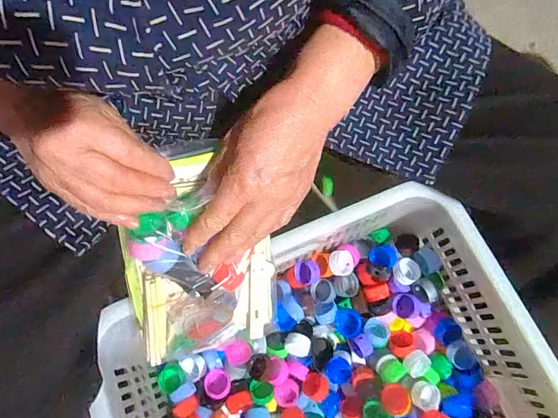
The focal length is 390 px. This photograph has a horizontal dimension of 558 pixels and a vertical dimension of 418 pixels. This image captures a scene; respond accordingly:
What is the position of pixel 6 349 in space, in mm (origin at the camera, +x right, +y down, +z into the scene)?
(-224, 116, 320)

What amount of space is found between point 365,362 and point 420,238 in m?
0.178

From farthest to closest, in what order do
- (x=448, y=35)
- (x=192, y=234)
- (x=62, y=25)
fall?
1. (x=448, y=35)
2. (x=192, y=234)
3. (x=62, y=25)

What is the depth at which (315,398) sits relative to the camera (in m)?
0.508

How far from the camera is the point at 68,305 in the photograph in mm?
369

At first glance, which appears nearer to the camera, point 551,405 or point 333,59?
point 333,59

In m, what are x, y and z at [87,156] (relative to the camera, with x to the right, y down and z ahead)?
(-0.130, -0.036, 0.265)

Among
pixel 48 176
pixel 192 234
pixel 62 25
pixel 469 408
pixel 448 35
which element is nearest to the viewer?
pixel 62 25

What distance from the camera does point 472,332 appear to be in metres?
0.490

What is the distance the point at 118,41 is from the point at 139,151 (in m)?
0.136

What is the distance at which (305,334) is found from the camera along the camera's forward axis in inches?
19.76

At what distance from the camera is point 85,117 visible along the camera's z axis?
258 millimetres

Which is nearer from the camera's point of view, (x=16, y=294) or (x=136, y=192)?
(x=136, y=192)

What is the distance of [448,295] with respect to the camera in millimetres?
507

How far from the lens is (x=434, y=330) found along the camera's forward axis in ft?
1.631

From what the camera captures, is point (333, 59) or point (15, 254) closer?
point (333, 59)

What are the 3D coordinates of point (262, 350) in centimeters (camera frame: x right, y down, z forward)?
(-2.2, 18.6, 51.0)

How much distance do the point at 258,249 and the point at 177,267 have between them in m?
0.082

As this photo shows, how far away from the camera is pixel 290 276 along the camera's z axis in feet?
1.714

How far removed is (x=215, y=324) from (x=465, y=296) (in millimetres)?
295

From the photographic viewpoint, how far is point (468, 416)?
470 mm

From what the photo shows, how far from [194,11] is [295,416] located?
50.4 centimetres

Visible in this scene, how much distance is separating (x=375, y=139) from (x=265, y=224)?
13.8 cm
